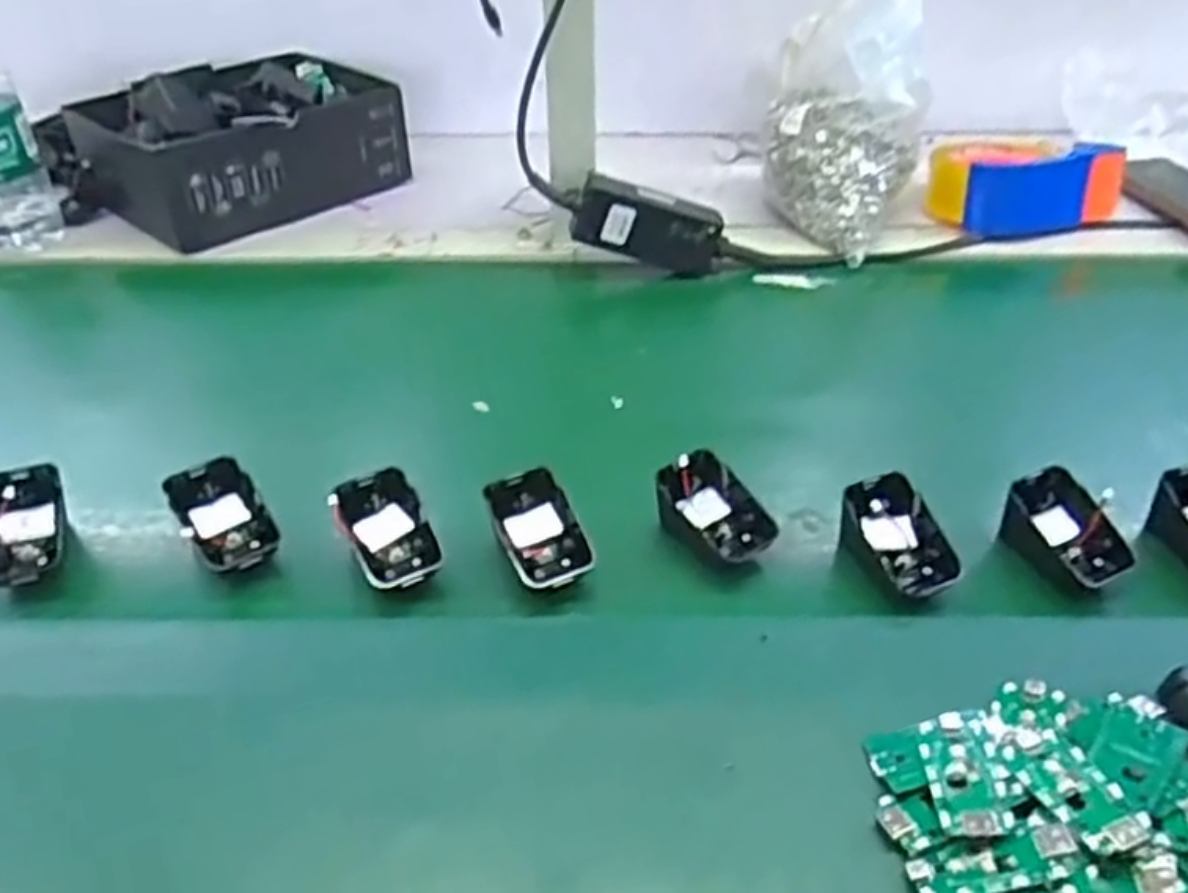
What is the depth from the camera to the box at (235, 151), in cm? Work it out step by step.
Edges: (88, 192), (401, 91)
Physical size across the line of sight ~ 30.0 cm
Apparent size = sqrt((401 - 88)**2 + (192 - 91)**2) = 329 px
Focal length ~ 1000 px
Depth = focal length * physical size / apparent size = 1000 * 30.0 / 329 = 91.2 cm
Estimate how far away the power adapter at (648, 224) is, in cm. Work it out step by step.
Edges: (578, 204), (719, 250)
Physical size across the line of sight ~ 11.8 cm
Apparent size = sqrt((719 - 578)**2 + (250 - 204)**2) = 148 px
Depth = focal length * physical size / apparent size = 1000 * 11.8 / 148 = 79.7 cm
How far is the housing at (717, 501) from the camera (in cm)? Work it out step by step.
Edges: (668, 463), (752, 561)
Physical size across the line of sight ~ 7.2 cm
Apparent size = sqrt((752 - 668)**2 + (561 - 463)**2) = 129 px
Depth = focal length * physical size / apparent size = 1000 * 7.2 / 129 = 55.8 cm
